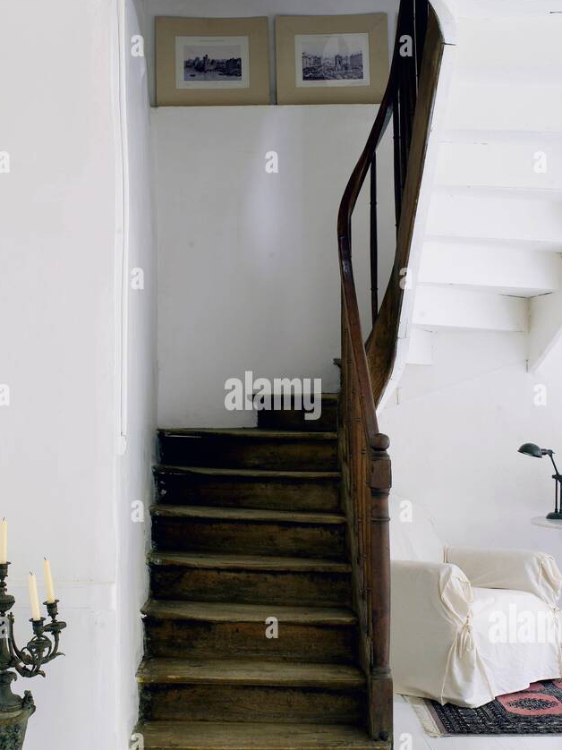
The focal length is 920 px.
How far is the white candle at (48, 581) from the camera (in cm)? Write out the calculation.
Opposite edges: (46, 558), (50, 602)
Real size ≈ 13.2 cm
Size in the image = √((50 - 46)² + (602 - 558)²) = 44 px
Distance from the camera = focal length × real size / size in the image = 920 × 13.2 / 44 = 276.0 cm
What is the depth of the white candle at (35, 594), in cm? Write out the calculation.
Opposite edges: (32, 573), (36, 621)
Real size ≈ 14.2 cm
Size in the image = √((36 - 32)² + (621 - 573)²) = 48 px
Distance from the camera = focal length × real size / size in the image = 920 × 14.2 / 48 = 272.2 cm
